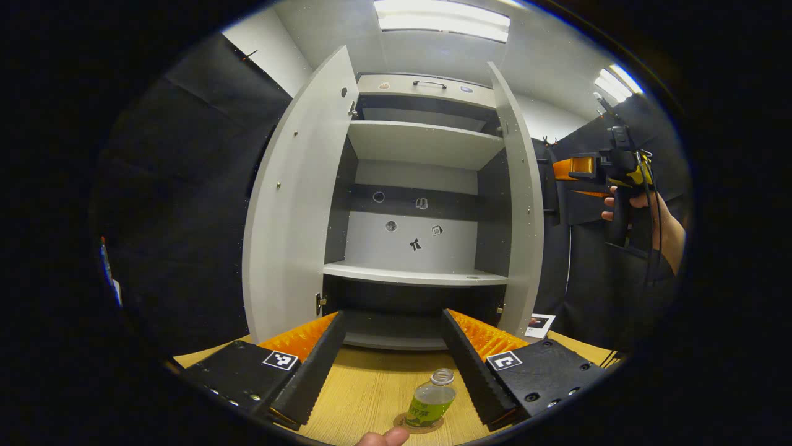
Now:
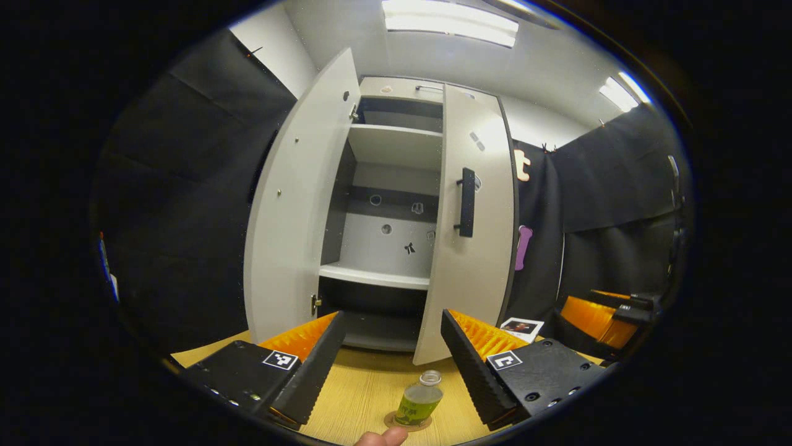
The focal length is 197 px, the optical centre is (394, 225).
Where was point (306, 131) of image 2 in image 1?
[305, 125]
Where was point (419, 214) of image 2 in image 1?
[424, 210]
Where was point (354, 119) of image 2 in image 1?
[353, 115]
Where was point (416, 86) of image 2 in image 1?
[414, 81]
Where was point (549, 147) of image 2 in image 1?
[550, 140]
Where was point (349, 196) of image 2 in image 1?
[352, 194]
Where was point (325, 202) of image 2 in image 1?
[326, 198]
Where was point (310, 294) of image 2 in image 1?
[314, 293]
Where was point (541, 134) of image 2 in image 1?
[541, 127]
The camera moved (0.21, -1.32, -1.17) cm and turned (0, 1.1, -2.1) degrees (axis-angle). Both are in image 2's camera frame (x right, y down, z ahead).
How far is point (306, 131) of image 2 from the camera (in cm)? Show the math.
Match in image 1: (305, 125)
Lens distortion: too large to triangulate
Estimated depth ≈ 25.7 cm
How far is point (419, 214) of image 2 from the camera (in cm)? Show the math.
Match in image 1: (424, 210)
Lens distortion: small
Corrected for the turn = (424, 210) rotated by (0, -1.1, 2.1) degrees = (421, 211)
Disparity in y = 211 − 214 = -3 px, too small to triangulate
Estimated depth ≈ 69.9 cm
